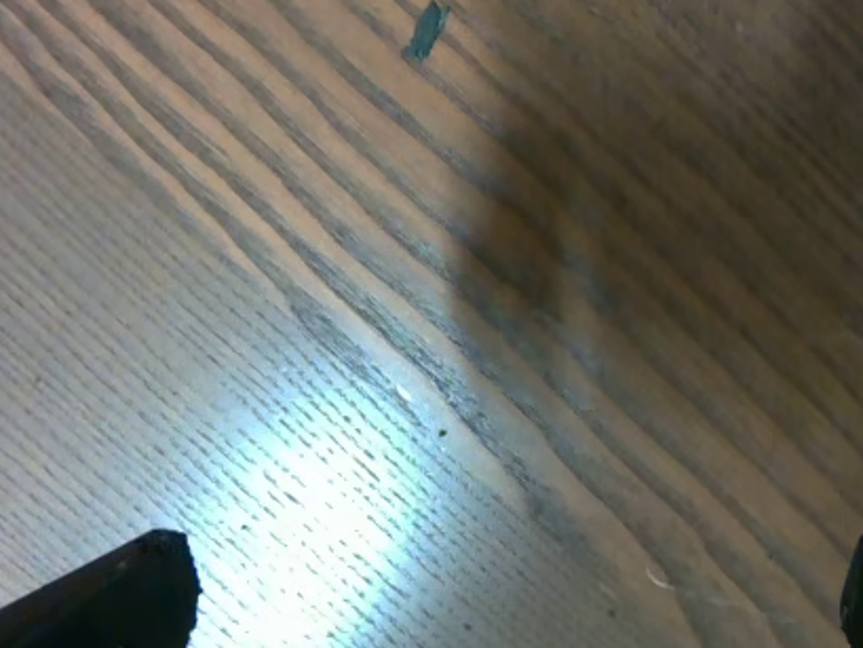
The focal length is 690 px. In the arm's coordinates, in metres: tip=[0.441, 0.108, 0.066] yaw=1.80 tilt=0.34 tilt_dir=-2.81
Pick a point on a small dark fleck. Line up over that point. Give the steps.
Small dark fleck: pixel (433, 17)
Where the gripper would land: (514, 422)
Error right in the picture ≈ -0.020 m
Error up in the picture ≈ 0.099 m
Picture right, in the arm's axes = (cos(yaw), sin(yaw)) = (cos(1.80), sin(1.80)) = (-0.227, 0.974)
Picture up, in the arm's axes = (-sin(yaw), cos(yaw)) = (-0.974, -0.227)
Move = error right · picture right + error up · picture up = -0.020 · (-0.227, 0.974) + 0.099 · (-0.974, -0.227) = (-0.092, -0.042) m
Target = tip + move = (0.441, 0.108) + (-0.092, -0.042) = (0.349, 0.066) m
Length of the move = √((-0.092)² + (-0.042)²) = 0.101 m
Lined up to begin with (within 0.02 m)? 0.101 ≥ 0.02, so no
